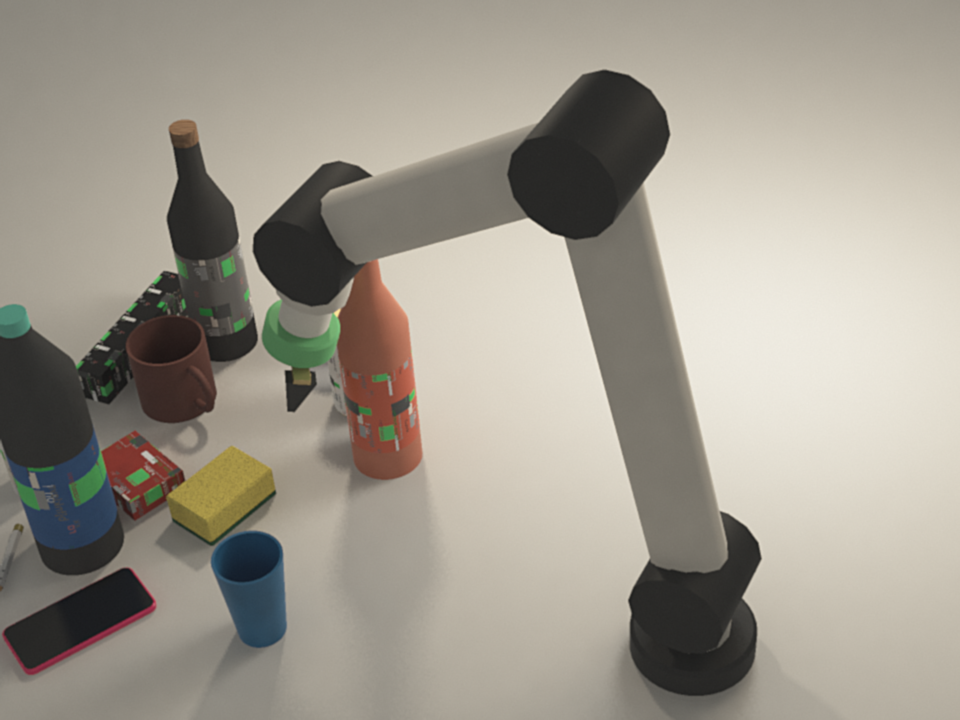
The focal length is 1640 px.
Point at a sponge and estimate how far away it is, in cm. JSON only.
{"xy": [221, 495], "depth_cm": 169.9}
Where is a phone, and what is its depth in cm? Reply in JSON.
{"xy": [78, 620], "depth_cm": 162.1}
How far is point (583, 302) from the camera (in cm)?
131.5
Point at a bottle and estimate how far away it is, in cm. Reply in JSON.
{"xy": [209, 252], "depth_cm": 181.5}
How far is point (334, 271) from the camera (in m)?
1.42
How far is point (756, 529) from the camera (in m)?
1.67
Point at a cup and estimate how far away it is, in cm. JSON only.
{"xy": [256, 598], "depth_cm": 153.5}
